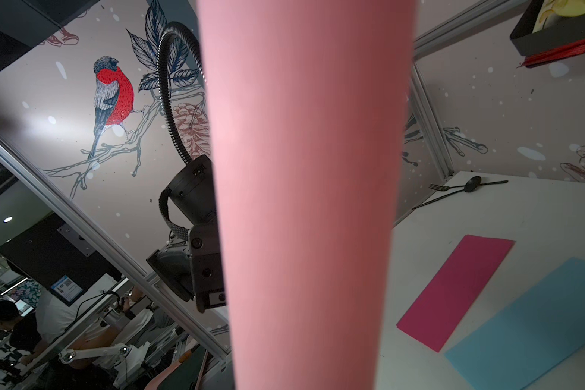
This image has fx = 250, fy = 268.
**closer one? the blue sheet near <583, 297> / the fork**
blue sheet

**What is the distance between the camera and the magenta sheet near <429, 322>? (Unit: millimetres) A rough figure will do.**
543

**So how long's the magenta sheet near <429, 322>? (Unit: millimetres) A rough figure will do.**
295

